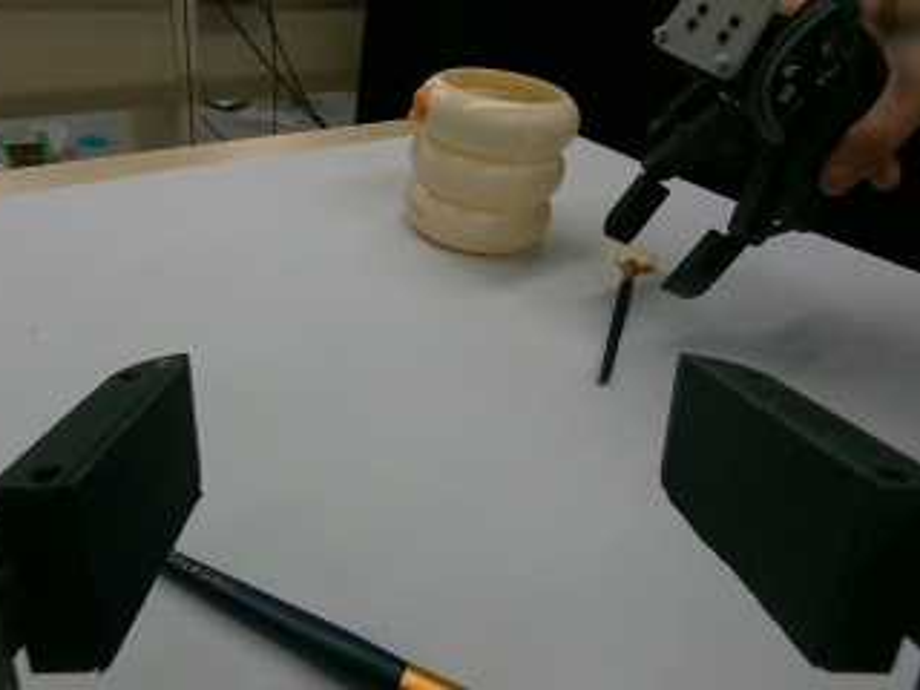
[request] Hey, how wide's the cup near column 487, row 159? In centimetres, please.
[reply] 9.6 cm.
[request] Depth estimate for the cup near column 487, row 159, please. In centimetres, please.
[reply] 37.0 cm.
